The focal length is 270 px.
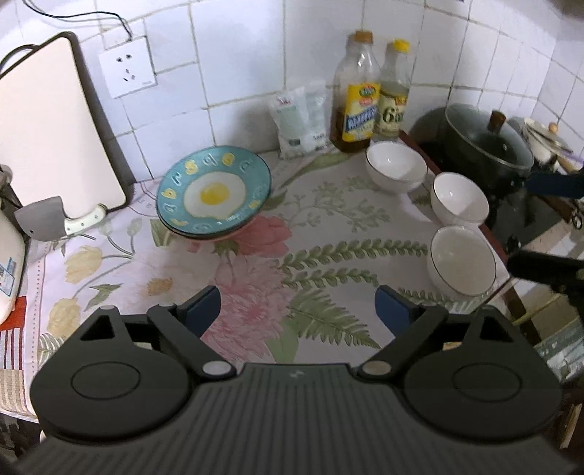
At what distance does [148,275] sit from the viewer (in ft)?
1.274

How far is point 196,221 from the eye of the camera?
421 millimetres

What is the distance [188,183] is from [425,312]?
0.467 meters

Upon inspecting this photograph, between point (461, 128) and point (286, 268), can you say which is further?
point (461, 128)

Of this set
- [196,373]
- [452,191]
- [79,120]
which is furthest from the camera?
[452,191]

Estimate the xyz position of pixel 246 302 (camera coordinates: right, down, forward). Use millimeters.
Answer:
(-66, 106, 366)

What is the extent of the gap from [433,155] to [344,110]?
27.5 centimetres

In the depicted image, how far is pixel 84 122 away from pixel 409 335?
0.517 metres

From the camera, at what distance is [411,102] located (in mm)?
582

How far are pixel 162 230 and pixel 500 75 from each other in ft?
3.285

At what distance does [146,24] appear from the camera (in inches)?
11.37

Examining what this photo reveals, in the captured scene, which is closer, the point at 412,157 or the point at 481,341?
the point at 481,341

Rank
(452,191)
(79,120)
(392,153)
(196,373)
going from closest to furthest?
1. (196,373)
2. (79,120)
3. (452,191)
4. (392,153)

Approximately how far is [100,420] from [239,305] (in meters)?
0.338

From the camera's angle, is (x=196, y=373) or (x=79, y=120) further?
(x=79, y=120)

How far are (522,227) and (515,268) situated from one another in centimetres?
62.4

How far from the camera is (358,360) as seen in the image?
1.031 feet

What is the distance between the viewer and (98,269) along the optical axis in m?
0.388

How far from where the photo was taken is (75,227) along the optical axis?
16.71 inches

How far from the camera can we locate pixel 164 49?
1.105 ft

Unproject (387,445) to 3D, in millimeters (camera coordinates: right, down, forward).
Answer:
(17, 40, 35)

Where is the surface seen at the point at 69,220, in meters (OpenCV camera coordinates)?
(-0.465, -0.012, 0.421)

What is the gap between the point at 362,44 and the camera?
15.86 inches
